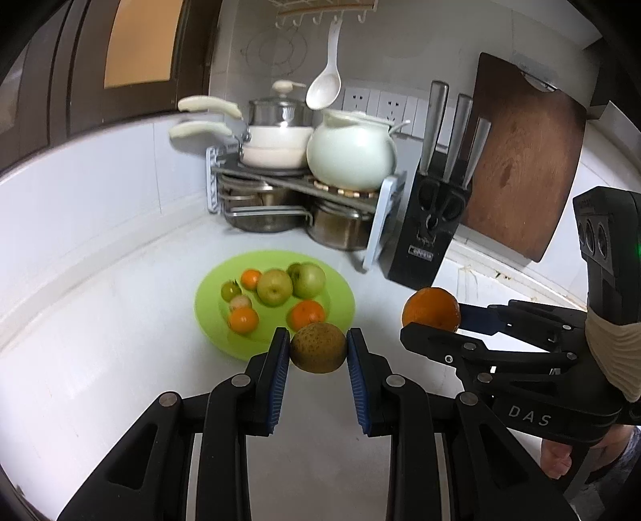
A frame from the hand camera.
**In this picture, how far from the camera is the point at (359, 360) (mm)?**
93 mm

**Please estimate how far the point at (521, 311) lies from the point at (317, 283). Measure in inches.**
10.1 in

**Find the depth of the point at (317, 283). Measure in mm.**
339 mm

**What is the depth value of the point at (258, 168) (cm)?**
44.2 cm

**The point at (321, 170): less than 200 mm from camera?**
no

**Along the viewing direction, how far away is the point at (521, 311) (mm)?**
126 mm

